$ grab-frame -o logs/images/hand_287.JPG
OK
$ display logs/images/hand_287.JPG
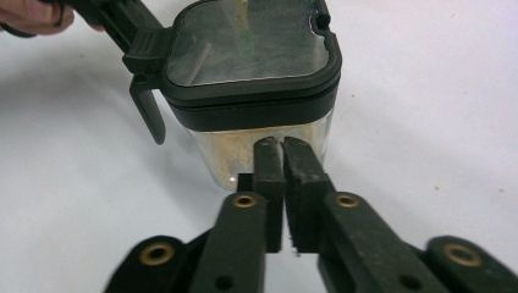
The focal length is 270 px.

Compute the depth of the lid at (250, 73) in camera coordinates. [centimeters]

Approx. 9.6 cm.

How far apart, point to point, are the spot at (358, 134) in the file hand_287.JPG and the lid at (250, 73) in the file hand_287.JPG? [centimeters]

Approx. 11.5 cm.

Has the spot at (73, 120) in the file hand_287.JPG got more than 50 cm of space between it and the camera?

No.

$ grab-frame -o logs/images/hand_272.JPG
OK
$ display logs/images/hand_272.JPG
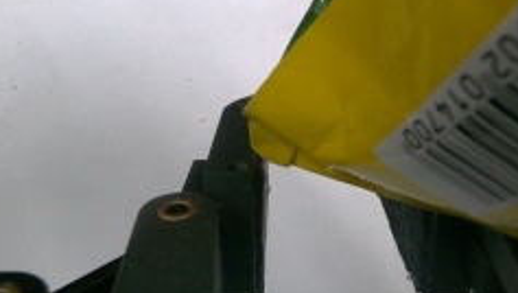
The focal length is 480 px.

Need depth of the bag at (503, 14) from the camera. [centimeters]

Approx. 3.9 cm.

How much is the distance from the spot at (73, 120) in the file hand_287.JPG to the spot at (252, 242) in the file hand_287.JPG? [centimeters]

Approx. 23.5 cm.

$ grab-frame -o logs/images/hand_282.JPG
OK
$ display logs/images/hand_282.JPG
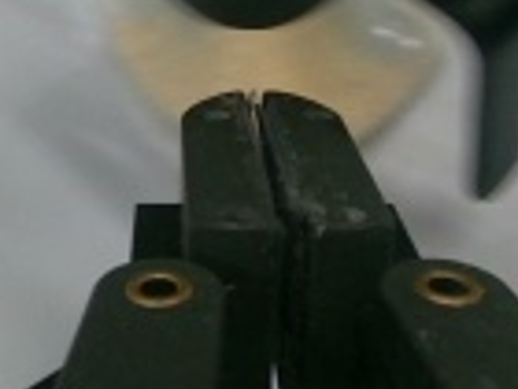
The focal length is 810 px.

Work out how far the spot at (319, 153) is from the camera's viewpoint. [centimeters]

Approx. 9.1 cm.

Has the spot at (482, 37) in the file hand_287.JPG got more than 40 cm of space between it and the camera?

No.

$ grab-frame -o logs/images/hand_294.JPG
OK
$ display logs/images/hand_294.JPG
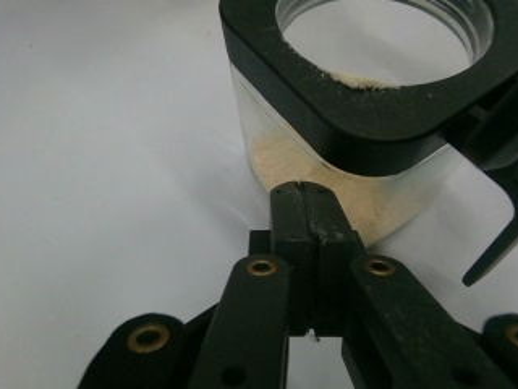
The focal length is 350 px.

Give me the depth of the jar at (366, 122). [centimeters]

Approx. 7.6 cm.

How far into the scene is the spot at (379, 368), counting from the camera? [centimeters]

Approx. 6.2 cm.

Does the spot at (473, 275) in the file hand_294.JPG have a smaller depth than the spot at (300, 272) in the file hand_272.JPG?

Yes.

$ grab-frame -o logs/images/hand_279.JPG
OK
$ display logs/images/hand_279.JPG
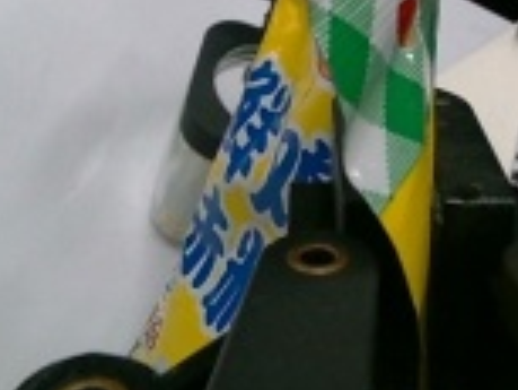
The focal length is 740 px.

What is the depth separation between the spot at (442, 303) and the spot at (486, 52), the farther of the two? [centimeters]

Approx. 12.4 cm.

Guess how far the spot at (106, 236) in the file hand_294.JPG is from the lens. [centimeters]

Approx. 16.0 cm.

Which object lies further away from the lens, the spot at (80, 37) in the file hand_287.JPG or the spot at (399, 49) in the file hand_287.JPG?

The spot at (80, 37) in the file hand_287.JPG.

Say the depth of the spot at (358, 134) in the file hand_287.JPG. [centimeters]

Approx. 18.4 cm.

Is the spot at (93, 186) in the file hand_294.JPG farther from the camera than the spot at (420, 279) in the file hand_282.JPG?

Yes.

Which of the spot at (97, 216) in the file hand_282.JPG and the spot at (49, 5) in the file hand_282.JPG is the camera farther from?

The spot at (49, 5) in the file hand_282.JPG.

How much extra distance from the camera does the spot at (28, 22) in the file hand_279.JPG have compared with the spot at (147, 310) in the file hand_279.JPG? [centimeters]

Approx. 7.8 cm.

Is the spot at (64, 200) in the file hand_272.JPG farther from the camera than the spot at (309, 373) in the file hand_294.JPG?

Yes.

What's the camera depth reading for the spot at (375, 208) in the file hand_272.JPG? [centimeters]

Approx. 21.8 cm.

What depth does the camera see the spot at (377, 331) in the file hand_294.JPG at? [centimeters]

Approx. 5.8 cm.

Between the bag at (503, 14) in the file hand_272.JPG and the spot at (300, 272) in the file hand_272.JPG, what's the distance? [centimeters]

Approx. 17.6 cm.

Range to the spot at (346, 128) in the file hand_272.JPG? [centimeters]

Approx. 6.4 cm.

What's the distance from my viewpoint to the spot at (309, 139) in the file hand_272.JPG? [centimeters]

Approx. 7.0 cm.

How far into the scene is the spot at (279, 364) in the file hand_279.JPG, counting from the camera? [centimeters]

Approx. 6.2 cm.

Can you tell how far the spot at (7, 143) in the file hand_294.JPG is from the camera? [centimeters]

Approx. 19.0 cm.

